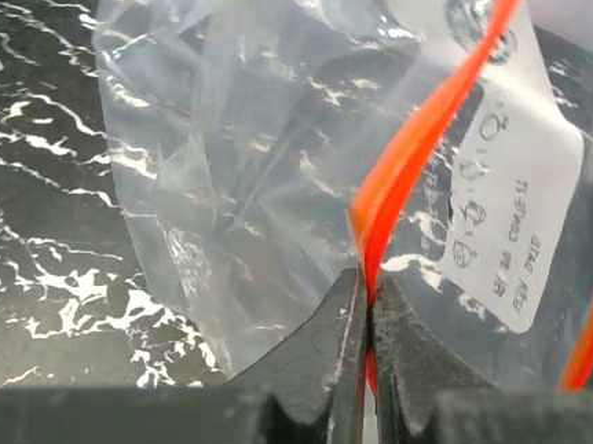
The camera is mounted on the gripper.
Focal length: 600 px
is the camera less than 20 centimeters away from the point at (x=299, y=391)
Yep
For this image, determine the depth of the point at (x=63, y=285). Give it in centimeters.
That's 37.3 centimeters.
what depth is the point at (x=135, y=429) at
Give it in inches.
1.3 inches, roughly.
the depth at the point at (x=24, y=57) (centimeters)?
47.6 centimeters, roughly.
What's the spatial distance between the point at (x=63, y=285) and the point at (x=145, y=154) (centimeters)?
Estimated: 11.0 centimeters.
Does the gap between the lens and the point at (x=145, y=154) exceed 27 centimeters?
Yep
